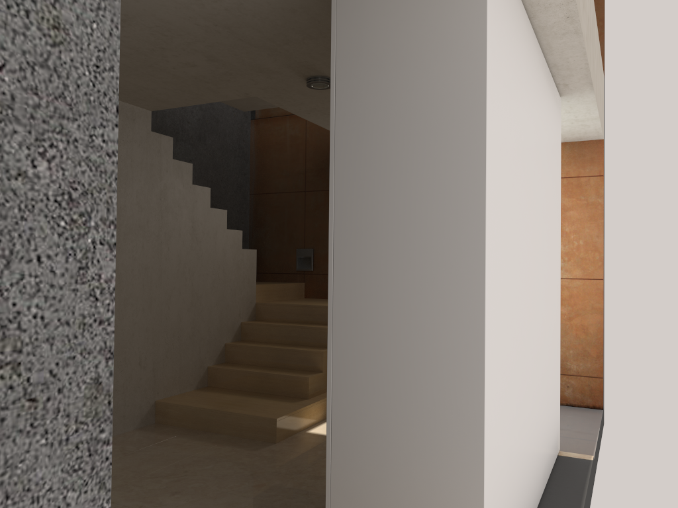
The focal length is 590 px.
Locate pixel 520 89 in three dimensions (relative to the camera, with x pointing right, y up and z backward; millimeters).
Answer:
(804, 730, -2607)

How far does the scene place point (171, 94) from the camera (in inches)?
166

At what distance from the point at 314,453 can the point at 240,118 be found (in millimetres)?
4430

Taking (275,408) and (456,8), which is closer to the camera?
(456,8)

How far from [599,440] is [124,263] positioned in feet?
13.2

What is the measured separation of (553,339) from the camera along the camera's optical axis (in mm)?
3742

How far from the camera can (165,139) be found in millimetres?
4829

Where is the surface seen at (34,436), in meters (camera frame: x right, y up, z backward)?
(-0.13, -0.08, -0.24)

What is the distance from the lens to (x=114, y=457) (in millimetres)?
3871

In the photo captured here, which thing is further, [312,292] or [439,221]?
[312,292]

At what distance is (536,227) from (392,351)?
4.43 feet

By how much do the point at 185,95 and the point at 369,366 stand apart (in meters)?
2.86

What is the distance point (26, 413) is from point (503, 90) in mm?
2274

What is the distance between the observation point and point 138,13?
2.86 meters

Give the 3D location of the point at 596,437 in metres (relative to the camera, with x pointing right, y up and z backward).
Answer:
(2.00, -1.43, -4.56)

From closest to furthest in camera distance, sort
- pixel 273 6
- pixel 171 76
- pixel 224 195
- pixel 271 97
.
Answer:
pixel 273 6, pixel 171 76, pixel 271 97, pixel 224 195

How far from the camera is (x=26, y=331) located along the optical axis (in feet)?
0.79

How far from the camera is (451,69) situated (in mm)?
2060

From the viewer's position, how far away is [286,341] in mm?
5530

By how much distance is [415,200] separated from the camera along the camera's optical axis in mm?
2106

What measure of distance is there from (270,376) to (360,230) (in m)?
3.10

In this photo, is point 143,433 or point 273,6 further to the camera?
point 143,433

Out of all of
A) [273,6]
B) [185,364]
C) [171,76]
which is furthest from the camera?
[185,364]
